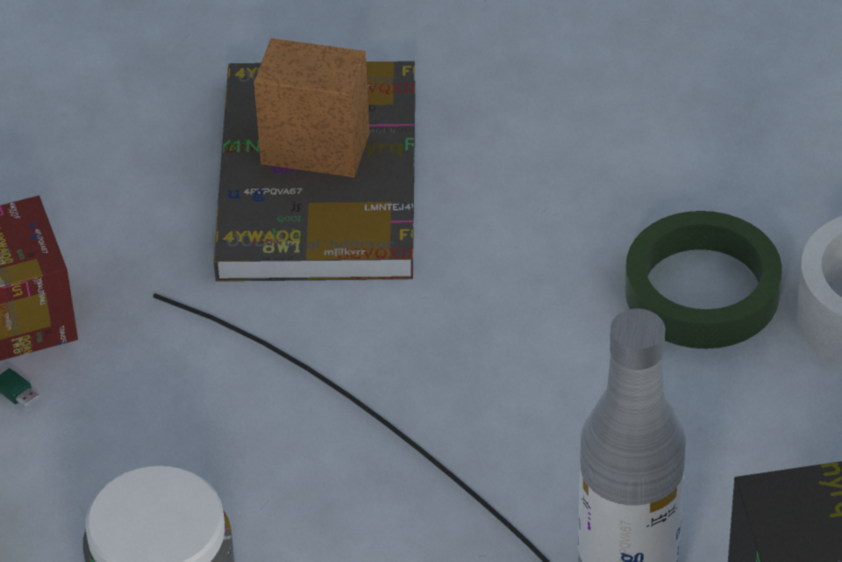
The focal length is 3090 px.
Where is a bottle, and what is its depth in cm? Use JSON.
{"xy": [632, 454], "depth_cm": 173.3}
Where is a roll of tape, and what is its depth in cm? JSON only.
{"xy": [712, 238], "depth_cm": 204.4}
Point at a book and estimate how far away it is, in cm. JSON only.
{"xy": [317, 206], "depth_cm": 206.1}
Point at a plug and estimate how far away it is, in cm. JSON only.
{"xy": [17, 388], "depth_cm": 197.0}
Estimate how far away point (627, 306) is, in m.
2.020
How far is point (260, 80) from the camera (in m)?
2.034
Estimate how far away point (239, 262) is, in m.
2.033
